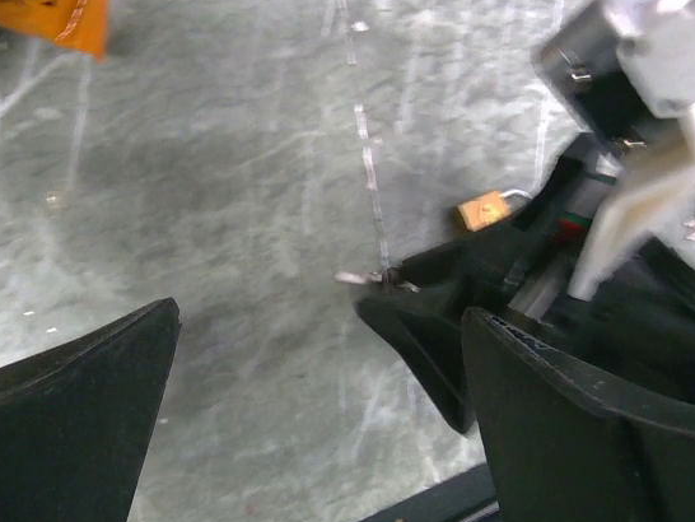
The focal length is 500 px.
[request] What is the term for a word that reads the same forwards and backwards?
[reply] A palindrome
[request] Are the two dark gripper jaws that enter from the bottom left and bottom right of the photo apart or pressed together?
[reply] The two jaws are apart.
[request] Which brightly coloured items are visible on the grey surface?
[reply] A brass padlock and an orange item
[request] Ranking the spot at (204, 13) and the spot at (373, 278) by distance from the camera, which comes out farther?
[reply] The more distant is the spot at (373, 278).
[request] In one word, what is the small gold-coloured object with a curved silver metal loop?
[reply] Padlock
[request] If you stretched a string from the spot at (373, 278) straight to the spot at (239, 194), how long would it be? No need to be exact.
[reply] ~82 mm
